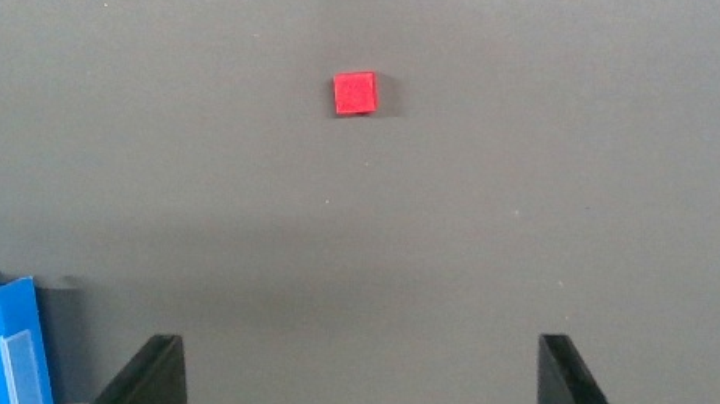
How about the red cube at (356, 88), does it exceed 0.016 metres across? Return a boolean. True
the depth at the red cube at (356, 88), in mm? 565 millimetres
